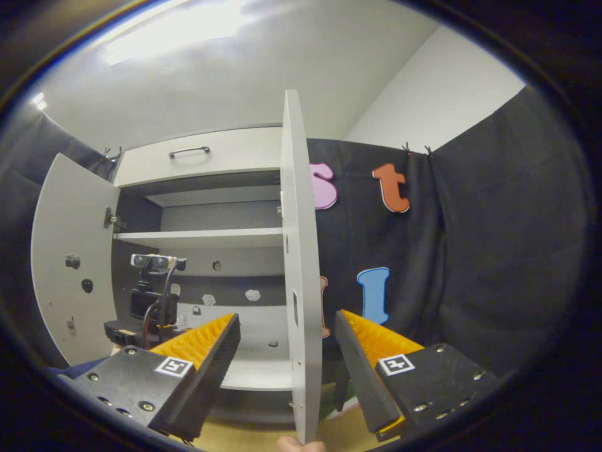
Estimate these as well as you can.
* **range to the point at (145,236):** 40 centimetres
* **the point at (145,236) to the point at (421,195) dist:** 109 centimetres
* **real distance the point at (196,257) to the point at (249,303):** 27 centimetres
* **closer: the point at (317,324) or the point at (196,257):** the point at (317,324)
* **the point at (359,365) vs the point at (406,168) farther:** the point at (406,168)
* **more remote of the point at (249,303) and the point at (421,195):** the point at (421,195)
